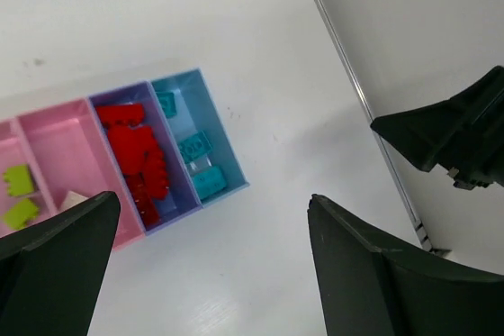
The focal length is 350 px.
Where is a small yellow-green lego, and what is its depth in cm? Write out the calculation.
Location: (18, 176)
Endpoints: (14, 167), (22, 194)
Size in pixels = √((22 - 14)² + (194 - 167)²) = 28 px
Real size ≈ 3.1 cm
Distance = focal length × real size / size in pixels = 350 × 3.1 / 28 = 38.8 cm
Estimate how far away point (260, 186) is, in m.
0.554
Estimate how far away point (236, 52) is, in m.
0.579
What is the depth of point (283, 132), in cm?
59.6
